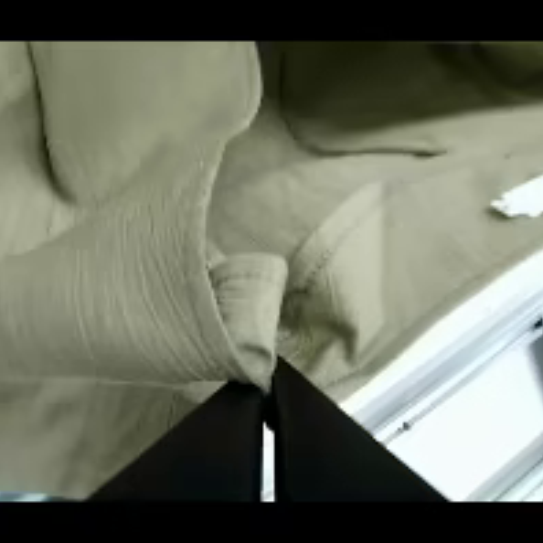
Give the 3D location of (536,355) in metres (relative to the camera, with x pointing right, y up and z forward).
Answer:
(0.190, -0.060, 0.479)

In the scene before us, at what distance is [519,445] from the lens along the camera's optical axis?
1.609 ft

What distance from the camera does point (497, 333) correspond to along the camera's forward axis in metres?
0.46

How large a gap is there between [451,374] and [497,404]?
53 millimetres

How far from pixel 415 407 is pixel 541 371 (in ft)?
0.36

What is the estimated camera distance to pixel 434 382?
444 mm

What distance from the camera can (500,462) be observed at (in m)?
0.48

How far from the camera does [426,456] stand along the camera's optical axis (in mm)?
450

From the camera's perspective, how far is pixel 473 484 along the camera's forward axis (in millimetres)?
475

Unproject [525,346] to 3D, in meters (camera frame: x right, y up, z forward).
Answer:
(0.180, -0.054, 0.473)

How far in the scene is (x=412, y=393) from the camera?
17.37 inches

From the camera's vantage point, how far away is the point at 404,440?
17.33 inches

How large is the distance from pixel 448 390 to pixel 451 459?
52 mm

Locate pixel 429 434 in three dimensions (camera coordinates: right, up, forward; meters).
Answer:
(0.107, -0.111, 0.448)

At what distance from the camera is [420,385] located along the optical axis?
443 millimetres

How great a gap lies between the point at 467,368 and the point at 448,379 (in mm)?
16
